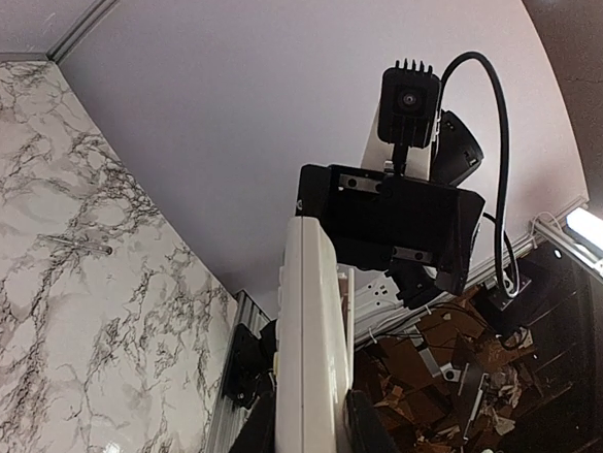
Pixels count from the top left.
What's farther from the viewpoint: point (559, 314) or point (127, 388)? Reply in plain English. Point (559, 314) is more distant.
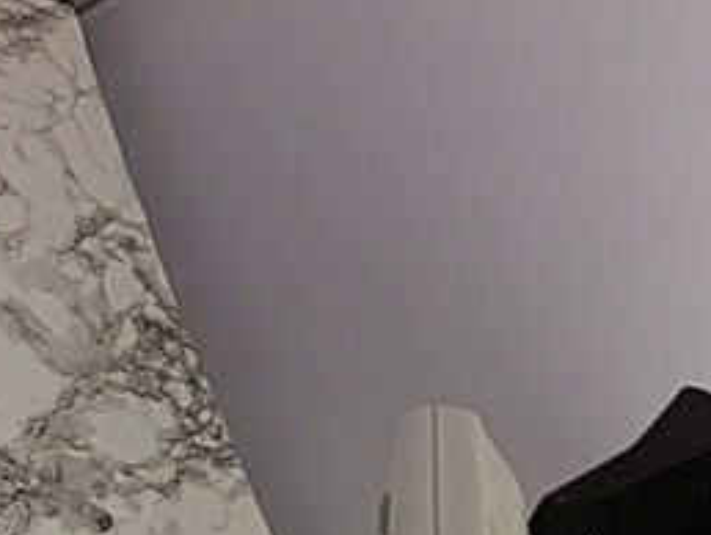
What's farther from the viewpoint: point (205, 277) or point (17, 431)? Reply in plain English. Point (205, 277) is more distant.
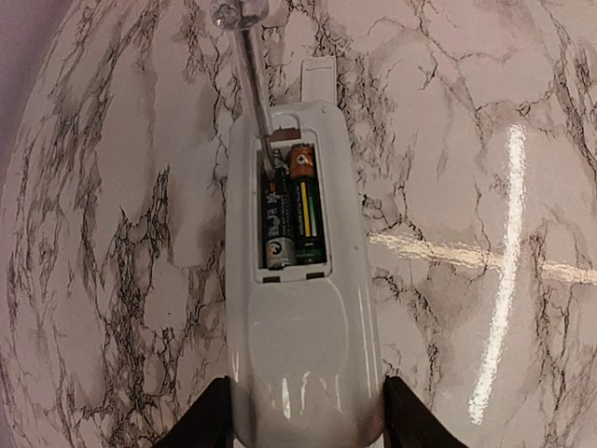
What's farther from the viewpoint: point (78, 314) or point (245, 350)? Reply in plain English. Point (78, 314) is more distant.
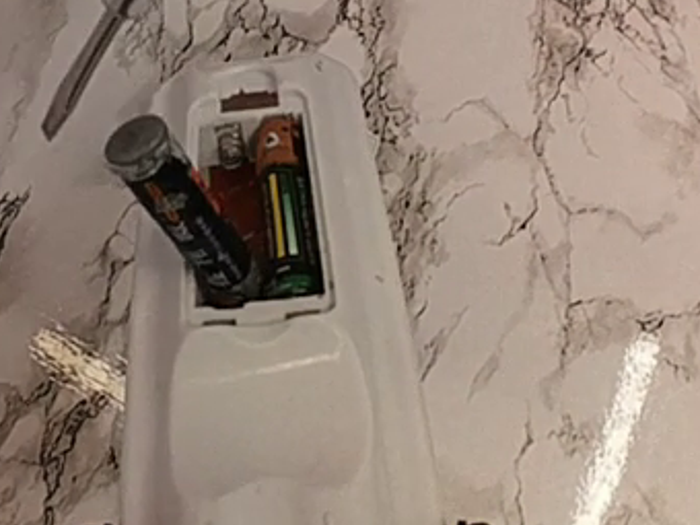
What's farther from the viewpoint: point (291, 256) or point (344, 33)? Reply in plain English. Point (344, 33) is more distant.
